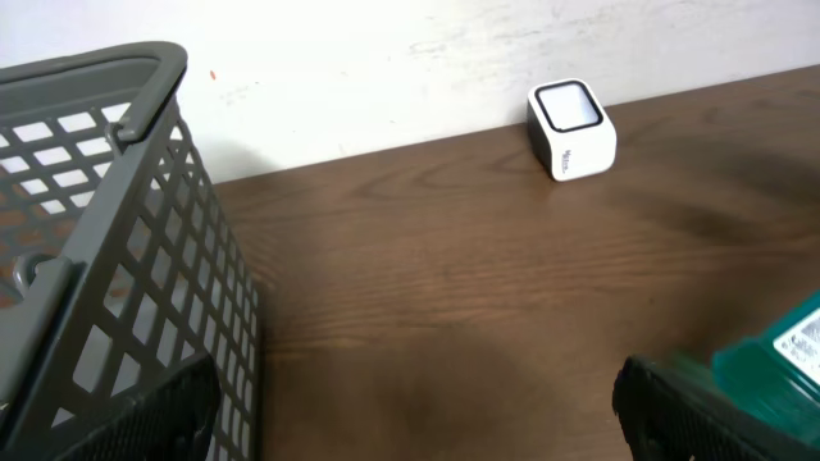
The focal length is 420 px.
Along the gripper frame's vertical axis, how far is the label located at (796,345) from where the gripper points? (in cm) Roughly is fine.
Down: 9 centimeters.
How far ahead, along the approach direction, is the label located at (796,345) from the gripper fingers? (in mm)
About 113 millimeters.
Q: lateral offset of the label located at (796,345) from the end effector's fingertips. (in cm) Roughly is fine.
Right: 22 centimeters.
